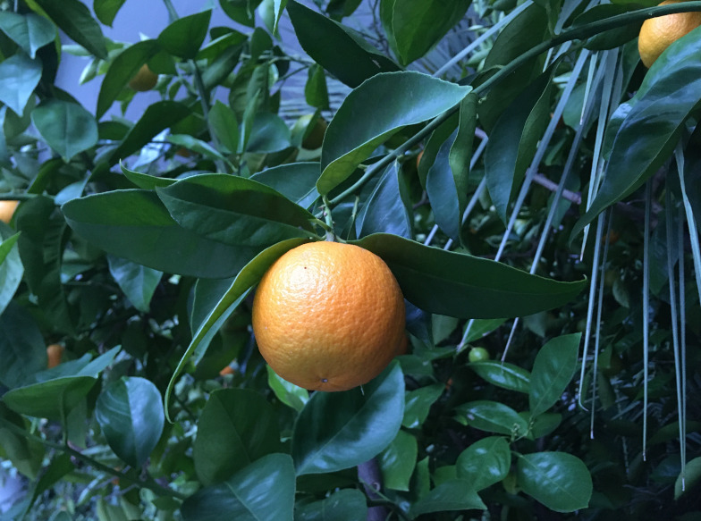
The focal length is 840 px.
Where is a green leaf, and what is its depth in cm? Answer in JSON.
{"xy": [466, 281], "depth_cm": 39.4}
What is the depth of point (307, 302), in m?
0.397
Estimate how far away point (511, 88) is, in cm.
51.5
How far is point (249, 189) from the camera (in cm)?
40.3
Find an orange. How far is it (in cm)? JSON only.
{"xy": [329, 316], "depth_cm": 39.6}
